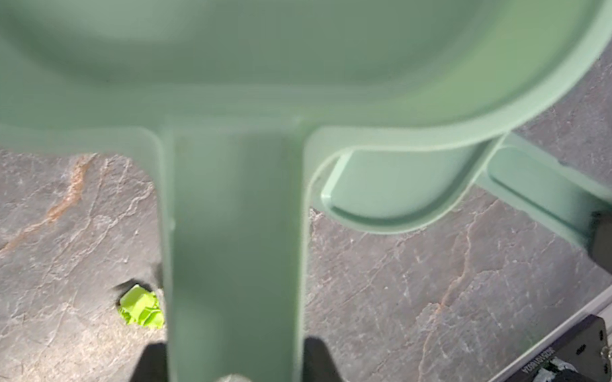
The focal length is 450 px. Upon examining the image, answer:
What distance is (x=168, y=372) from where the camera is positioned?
81mm

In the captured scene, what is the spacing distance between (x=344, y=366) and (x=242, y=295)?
310 millimetres

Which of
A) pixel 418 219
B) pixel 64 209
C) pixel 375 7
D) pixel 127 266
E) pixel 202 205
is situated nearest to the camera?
pixel 202 205

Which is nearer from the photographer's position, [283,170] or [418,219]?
[283,170]

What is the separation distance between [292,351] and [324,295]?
271mm

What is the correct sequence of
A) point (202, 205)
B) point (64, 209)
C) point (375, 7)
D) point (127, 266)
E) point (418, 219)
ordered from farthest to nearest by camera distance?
point (127, 266), point (64, 209), point (418, 219), point (375, 7), point (202, 205)

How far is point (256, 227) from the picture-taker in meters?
0.078

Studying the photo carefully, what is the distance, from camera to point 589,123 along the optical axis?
516 millimetres

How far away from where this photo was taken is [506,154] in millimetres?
185

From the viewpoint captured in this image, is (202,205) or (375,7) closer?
(202,205)

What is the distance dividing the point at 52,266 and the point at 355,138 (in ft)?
0.739

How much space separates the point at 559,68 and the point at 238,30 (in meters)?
0.059

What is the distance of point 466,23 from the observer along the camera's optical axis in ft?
0.327

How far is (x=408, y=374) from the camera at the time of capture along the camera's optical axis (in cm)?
41.0

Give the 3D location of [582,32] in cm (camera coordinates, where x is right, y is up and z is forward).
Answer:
(4.5, 2.6, 8.3)

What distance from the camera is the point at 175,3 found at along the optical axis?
92mm

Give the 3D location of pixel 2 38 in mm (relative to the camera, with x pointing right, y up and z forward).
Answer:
(-67, 31, 87)

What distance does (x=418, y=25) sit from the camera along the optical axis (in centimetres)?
9.9

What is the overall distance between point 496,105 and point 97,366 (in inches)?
10.28

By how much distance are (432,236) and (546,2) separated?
0.326 m

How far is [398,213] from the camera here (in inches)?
8.19

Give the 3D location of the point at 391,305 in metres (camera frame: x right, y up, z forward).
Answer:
(0.061, -0.079, 0.389)
